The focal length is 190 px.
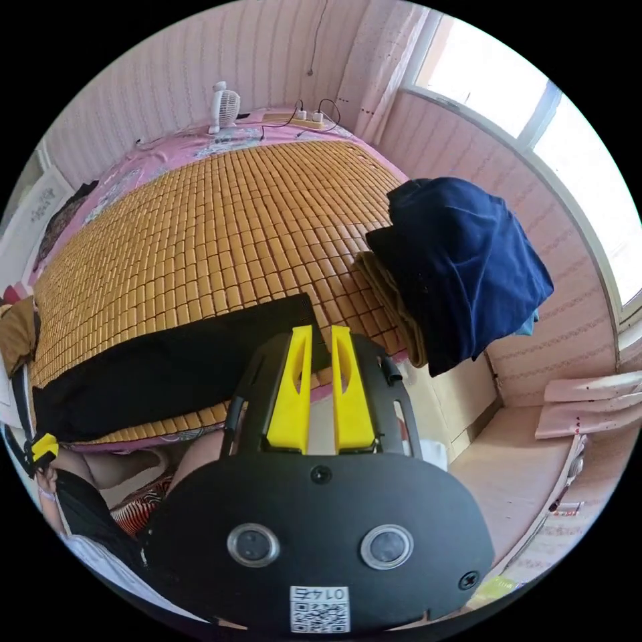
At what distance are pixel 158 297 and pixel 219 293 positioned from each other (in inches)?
5.46

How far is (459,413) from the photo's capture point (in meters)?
0.893

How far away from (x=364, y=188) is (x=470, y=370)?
1.223 metres

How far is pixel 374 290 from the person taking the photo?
1.121 feet

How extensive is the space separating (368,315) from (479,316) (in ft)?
0.602

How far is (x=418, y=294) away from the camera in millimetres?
246

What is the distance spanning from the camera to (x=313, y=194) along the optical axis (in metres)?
0.430

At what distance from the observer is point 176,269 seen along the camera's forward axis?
0.307m

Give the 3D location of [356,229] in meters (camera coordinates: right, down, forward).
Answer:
(0.078, -0.228, 0.400)

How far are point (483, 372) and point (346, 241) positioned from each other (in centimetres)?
135.6

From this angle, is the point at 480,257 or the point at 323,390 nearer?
the point at 480,257

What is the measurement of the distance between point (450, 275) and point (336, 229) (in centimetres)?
28.9

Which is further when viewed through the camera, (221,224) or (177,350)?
(221,224)

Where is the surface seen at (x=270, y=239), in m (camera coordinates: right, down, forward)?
(-0.109, -0.183, 0.356)

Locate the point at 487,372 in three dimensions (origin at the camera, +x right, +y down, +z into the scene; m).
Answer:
(1.184, 0.321, 1.024)

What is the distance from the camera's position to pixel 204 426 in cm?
24.0

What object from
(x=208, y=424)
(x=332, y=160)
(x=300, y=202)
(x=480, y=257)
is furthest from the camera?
(x=332, y=160)

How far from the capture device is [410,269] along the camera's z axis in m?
0.247

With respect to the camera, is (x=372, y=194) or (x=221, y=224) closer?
(x=221, y=224)

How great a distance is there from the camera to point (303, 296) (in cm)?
32.2

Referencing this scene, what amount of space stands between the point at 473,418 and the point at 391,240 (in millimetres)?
1288

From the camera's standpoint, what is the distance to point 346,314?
320 millimetres

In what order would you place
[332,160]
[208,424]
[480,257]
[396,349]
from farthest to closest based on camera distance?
[332,160] > [396,349] > [208,424] > [480,257]
